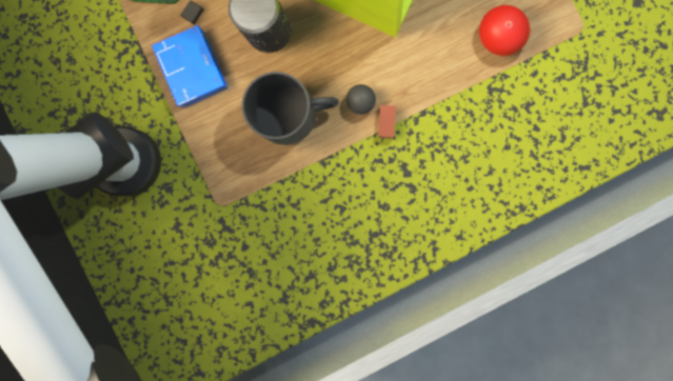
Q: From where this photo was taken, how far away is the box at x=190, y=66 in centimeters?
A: It's roughly 95.9 centimetres from the lens.
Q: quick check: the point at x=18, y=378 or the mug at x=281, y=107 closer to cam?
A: The point at x=18, y=378.
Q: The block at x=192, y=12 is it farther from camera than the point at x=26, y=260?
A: yes
